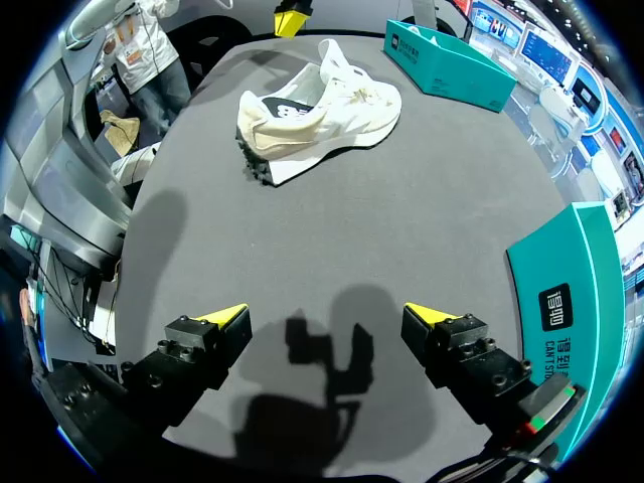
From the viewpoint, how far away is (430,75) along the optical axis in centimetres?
36.1

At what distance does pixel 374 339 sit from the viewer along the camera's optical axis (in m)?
0.198

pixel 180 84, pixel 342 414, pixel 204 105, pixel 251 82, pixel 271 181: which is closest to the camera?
pixel 342 414

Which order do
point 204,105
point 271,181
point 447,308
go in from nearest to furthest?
point 447,308 → point 271,181 → point 204,105

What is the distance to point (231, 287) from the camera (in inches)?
8.69

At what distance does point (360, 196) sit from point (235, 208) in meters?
0.165

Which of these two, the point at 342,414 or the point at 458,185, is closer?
the point at 342,414

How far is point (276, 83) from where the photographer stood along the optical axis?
415 mm

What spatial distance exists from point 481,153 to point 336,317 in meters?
0.403

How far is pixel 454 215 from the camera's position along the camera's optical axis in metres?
0.261

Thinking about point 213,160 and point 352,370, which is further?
point 213,160

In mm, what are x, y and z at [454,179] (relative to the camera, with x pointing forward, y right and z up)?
(289, 203, 83)

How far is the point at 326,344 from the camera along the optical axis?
197mm

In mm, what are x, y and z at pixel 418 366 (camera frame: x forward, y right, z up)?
(183, 100, -147)

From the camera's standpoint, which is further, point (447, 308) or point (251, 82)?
point (251, 82)

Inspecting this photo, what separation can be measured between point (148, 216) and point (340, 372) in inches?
14.08

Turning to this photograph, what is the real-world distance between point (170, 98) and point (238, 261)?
53.12 inches

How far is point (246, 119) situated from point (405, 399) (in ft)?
1.159

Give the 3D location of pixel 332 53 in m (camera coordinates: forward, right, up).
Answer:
(0.196, 0.008, 0.220)

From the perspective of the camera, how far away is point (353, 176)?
286mm

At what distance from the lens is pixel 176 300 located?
20.9 cm

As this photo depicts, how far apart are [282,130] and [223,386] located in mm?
296

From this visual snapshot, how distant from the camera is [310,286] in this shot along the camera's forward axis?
0.223 m
